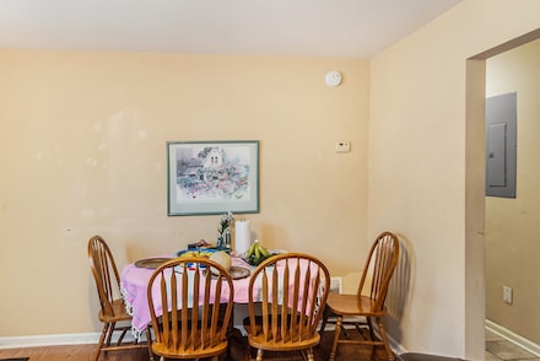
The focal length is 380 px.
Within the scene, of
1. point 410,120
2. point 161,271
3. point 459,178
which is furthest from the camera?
point 410,120

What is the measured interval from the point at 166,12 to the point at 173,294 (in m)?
1.66

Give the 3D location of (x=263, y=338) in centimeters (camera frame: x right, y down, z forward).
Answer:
(-5, 89, 218)

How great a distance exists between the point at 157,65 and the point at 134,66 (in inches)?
7.4

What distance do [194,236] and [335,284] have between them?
4.14ft

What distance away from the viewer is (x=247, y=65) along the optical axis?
3201mm

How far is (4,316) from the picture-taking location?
2.80 meters

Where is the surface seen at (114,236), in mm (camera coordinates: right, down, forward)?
(-1267, 454, 2977)

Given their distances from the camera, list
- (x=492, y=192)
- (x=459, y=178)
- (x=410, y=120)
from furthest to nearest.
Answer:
(x=492, y=192)
(x=410, y=120)
(x=459, y=178)

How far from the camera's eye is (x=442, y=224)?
8.43 ft

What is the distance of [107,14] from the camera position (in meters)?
2.23

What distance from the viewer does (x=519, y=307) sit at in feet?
10.6

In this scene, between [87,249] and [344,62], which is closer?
[87,249]

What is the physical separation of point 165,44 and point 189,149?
2.73 feet

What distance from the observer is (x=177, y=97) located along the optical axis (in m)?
3.08

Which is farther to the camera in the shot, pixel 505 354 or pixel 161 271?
pixel 505 354

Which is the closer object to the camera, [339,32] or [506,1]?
[506,1]

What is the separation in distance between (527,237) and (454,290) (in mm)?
1096

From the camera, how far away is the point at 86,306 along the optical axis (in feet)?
9.61

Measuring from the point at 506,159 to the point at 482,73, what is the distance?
1.20m

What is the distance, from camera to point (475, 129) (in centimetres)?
239

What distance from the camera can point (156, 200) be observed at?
3.05 metres

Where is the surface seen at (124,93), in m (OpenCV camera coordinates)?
(-1.19, -0.70, 2.98)
